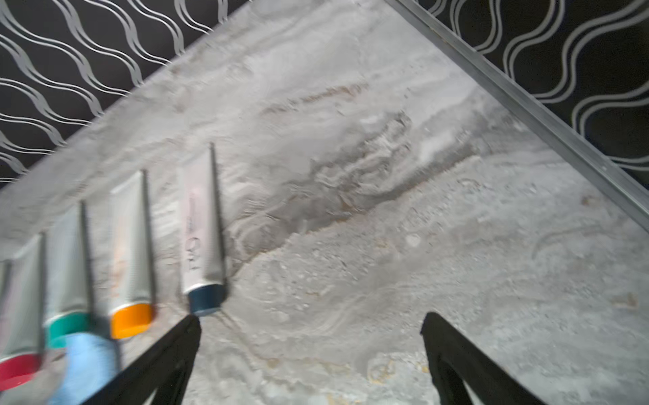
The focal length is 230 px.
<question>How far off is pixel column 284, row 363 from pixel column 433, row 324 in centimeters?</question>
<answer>14.4 centimeters</answer>
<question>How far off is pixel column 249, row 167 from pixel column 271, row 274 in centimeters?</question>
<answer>11.0 centimeters</answer>
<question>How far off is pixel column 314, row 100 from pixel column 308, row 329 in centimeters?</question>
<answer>21.4 centimeters</answer>
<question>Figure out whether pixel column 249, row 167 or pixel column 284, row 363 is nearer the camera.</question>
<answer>Pixel column 284, row 363</answer>
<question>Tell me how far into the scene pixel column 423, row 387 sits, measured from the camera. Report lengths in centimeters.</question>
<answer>15.9 centimeters</answer>
